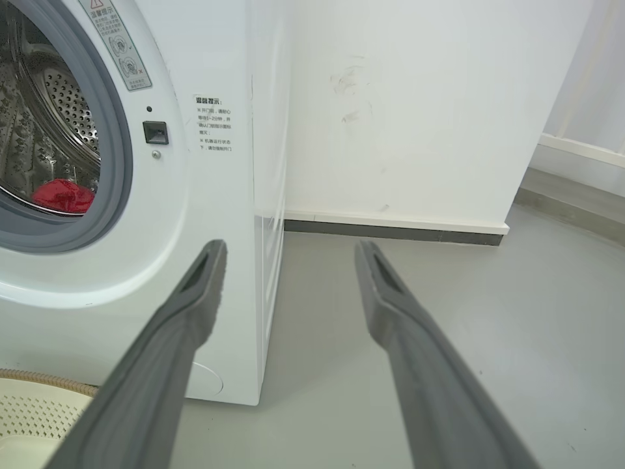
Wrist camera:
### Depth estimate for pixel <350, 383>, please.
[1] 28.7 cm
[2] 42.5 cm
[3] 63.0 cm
[3]

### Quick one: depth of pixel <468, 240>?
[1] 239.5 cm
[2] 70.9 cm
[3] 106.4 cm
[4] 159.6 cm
[3]

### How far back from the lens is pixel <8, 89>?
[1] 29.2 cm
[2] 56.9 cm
[2]

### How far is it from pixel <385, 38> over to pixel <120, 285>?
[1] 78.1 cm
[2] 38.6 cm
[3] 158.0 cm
[1]

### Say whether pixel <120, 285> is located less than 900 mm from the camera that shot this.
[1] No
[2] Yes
[2]

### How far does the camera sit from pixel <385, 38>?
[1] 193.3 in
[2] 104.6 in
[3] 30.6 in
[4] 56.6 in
[3]

